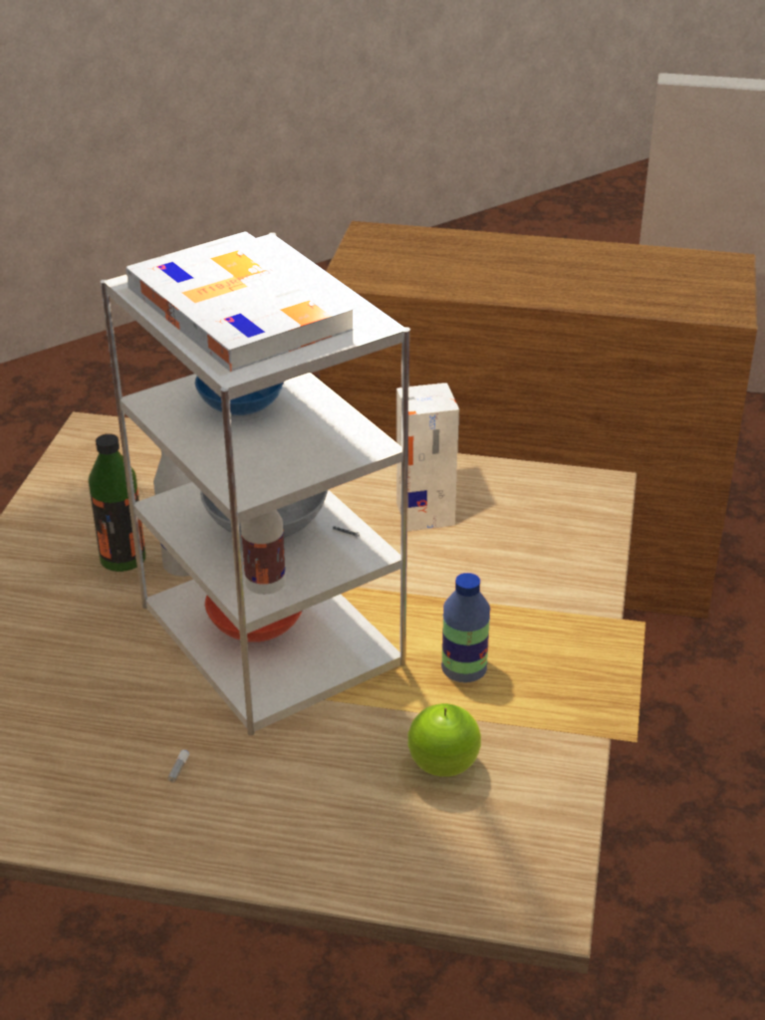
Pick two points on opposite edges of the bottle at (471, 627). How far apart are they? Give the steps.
True size ≈ 5.5 cm
Edges: (442, 626), (488, 628)
Apparent size = sqrt((488 - 442)^2 + (628 - 626)^2) = 46 px
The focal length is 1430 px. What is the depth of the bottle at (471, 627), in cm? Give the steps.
Depth = focal length * true size / apparent size = 1430 * 5.5 / 46 = 171.0 cm
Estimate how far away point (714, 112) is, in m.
3.573
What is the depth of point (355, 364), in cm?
300.8
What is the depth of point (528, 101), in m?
4.875
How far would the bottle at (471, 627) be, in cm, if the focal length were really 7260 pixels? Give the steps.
Depth = focal length * true size / apparent size = 7260 * 5.5 / 46 = 868.0 cm
